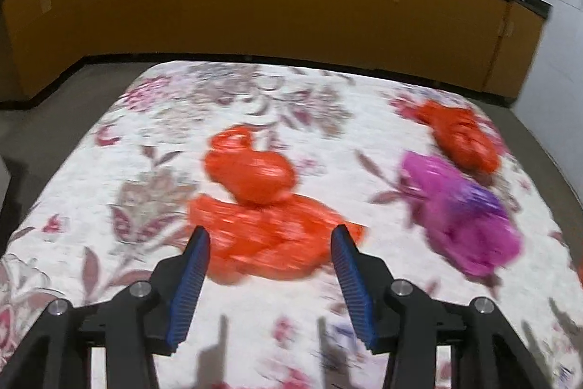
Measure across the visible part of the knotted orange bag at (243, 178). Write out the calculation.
Physical span ≈ 4.0 cm
Endpoints: (231, 195), (263, 151)
Span in the image = √((263 - 231)² + (195 - 151)²) = 54 px
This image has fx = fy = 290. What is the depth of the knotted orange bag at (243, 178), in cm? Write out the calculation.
Depth = focal length · physical span / span in the image = 290 · 4.0 / 54 = 21.5 cm
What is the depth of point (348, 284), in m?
0.089
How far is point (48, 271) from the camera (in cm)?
15.9
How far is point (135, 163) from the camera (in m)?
0.254
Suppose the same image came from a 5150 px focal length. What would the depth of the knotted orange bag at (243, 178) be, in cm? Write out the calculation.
Depth = focal length · physical span / span in the image = 5150 · 4.0 / 54 = 381.5 cm
